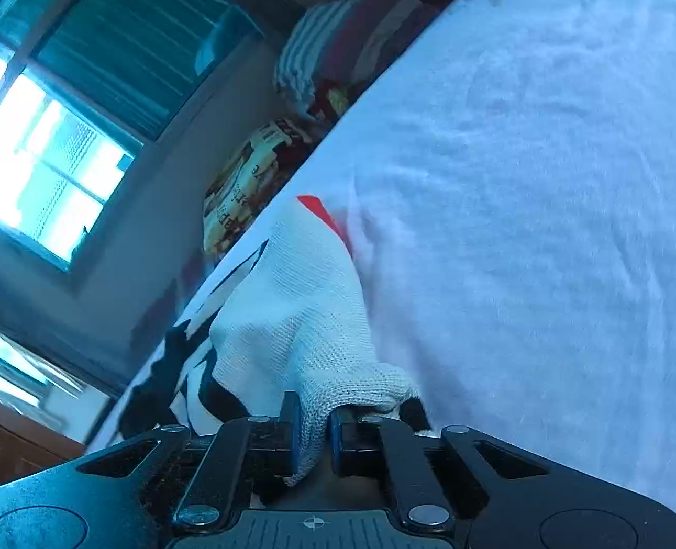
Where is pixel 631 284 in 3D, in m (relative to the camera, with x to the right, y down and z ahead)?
(0.111, 0.001, 0.117)

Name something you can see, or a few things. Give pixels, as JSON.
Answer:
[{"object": "sweater", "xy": [293, 312]}]

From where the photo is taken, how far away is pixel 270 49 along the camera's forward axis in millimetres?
1550

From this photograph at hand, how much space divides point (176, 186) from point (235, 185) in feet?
1.904

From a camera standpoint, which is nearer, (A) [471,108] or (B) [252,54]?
(A) [471,108]

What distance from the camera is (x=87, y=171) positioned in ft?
5.332

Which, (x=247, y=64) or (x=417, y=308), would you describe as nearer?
(x=417, y=308)

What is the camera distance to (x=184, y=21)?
1.460 meters

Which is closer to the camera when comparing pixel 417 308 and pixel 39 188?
pixel 417 308

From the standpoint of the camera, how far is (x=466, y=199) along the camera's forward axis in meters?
0.209

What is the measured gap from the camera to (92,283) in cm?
165.5

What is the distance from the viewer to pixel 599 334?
11.9 centimetres

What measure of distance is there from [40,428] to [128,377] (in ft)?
3.367

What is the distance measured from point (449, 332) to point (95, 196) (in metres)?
2.023

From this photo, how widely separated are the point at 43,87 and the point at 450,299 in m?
2.085

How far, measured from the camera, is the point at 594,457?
0.318 ft

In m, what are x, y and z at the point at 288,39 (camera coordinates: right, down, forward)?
(-0.203, -1.054, 1.502)

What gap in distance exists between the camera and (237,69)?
5.084 feet
